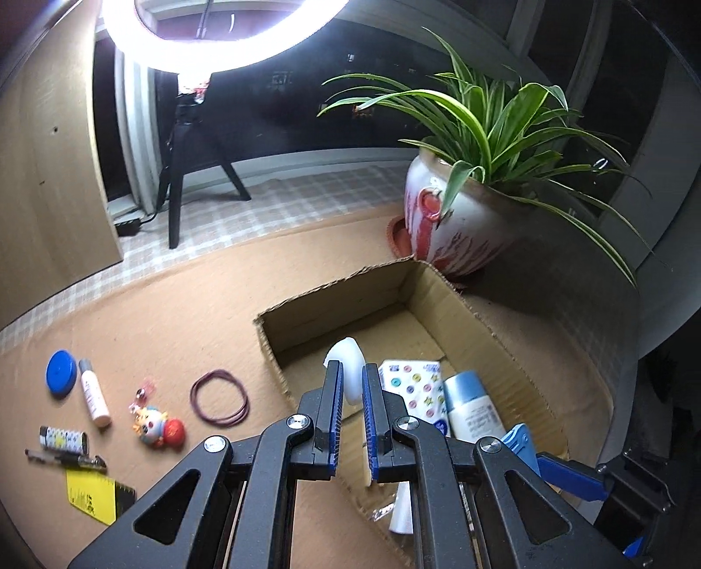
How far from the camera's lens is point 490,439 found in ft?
0.213

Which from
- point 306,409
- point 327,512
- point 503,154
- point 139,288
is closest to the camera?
point 306,409

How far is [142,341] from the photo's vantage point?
0.680 feet

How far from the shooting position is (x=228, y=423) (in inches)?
7.28

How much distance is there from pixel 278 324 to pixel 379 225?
0.803 ft

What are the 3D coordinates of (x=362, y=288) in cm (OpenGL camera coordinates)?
(0.9, 0.9, -24.3)

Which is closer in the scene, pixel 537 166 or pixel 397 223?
pixel 537 166

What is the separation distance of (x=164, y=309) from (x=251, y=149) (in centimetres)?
33.5

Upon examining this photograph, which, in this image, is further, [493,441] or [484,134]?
[484,134]

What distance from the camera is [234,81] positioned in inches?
11.67

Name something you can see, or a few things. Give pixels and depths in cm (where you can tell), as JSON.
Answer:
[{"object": "white tube", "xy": [93, 398]}, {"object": "potted plant", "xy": [455, 218], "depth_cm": 24.5}, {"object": "yellow card", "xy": [94, 499]}, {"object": "open cardboard box", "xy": [453, 330], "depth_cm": 24.9}, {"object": "blue lid", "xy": [61, 372]}, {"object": "lighter", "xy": [63, 439]}]

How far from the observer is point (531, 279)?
396 mm

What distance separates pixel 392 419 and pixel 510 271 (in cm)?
40.7

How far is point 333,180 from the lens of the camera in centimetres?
46.3

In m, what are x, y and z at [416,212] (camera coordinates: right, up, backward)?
(0.071, 0.096, -0.283)

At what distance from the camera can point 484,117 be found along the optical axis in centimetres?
19.1

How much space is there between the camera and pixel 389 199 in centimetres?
45.4

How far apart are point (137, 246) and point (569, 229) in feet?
3.562
